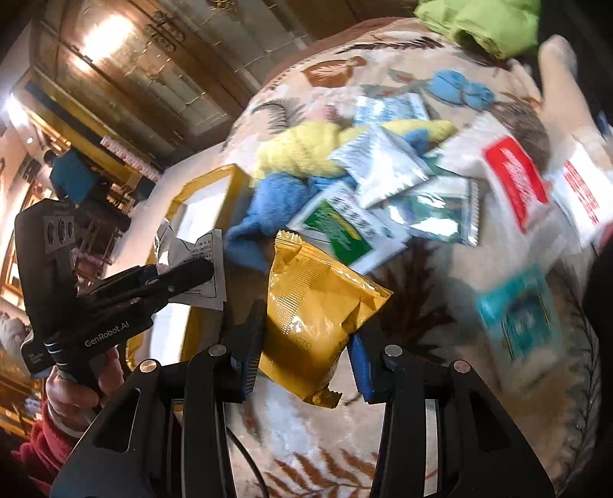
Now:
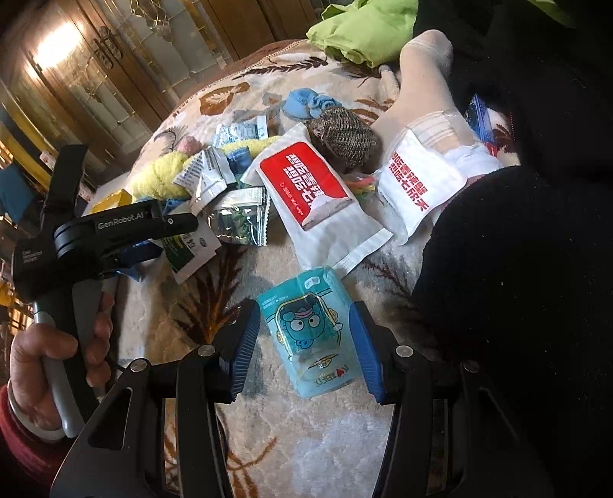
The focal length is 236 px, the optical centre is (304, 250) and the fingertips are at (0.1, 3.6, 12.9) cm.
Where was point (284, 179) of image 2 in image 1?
[505, 175]
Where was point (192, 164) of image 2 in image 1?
[360, 136]
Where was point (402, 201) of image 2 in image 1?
[577, 212]
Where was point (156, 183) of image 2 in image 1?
[300, 155]
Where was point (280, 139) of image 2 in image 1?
[478, 127]
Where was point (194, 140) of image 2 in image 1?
[334, 111]
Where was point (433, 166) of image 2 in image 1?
[603, 184]
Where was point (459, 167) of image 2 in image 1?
out of view
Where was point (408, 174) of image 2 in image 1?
[583, 186]
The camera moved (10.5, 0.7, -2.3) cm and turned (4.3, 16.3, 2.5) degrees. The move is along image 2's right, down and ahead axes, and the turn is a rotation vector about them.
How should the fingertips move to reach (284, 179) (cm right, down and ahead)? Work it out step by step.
Same point in image 1: (505, 175)
Lens distortion: too large to triangulate
Estimated depth ≈ 15.9 cm
Right of the camera = (x - centre x) × depth / focal length = (284 - 304) × 15.9 / 236 = -1.3 cm
Down from the camera = (y - centre y) × depth / focal length = (179 - 250) × 15.9 / 236 = -4.8 cm
From the fingertips = (right, down, depth) - fingertips = (-1.3, -4.8, 15.9) - (0.1, 3.6, 12.9) = (-1.4, -8.4, 3.0) cm
Between the fingers? no
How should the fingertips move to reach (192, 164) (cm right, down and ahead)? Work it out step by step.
Same point in image 1: (360, 136)
Lens distortion: too large to triangulate
Estimated depth ≈ 21.3 cm
Right of the camera ≈ -11.6 cm
Down from the camera ≈ -9.0 cm
From the fingertips = (right, down, depth) - fingertips = (-11.6, -9.0, 21.3) - (0.1, 3.6, 12.9) = (-11.7, -12.6, 8.4) cm
Between the fingers? no
